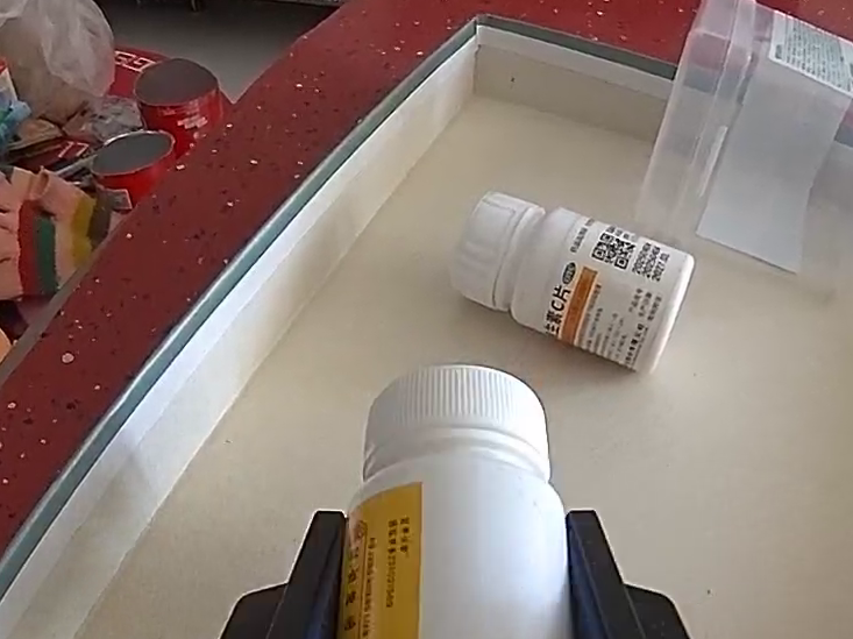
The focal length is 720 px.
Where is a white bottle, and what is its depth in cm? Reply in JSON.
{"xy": [454, 618], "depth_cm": 8.5}
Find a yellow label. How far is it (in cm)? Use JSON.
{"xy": [376, 618], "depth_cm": 8.8}
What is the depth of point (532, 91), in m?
0.27
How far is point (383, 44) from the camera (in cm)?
30.4
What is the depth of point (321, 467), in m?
0.16
